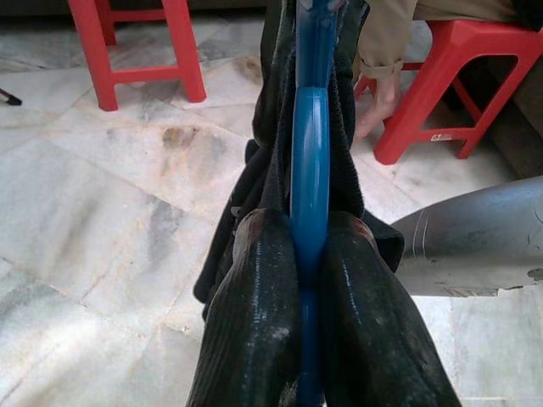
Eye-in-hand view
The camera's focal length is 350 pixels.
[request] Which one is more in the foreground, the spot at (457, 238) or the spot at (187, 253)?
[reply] the spot at (457, 238)
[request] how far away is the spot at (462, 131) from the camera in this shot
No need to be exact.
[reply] 102 cm
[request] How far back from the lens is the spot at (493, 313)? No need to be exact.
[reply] 87 cm
